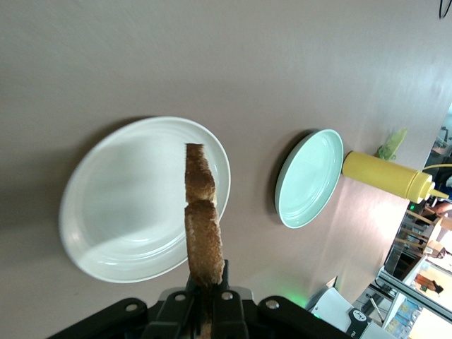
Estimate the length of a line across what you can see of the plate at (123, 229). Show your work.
Real size ≈ 19.8 cm
Edges: (84, 270), (202, 125)
Size in pixels = √((202 − 84)² + (270 − 125)²) = 187 px
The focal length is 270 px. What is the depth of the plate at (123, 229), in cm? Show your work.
Distance from the camera = focal length × real size / size in pixels = 270 × 19.8 / 187 = 28.6 cm
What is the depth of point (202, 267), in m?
0.133
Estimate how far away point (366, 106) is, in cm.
62.8
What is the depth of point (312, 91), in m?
0.468
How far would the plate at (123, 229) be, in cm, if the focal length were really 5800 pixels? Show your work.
Distance from the camera = focal length × real size / size in pixels = 5800 × 19.8 / 187 = 614.1 cm
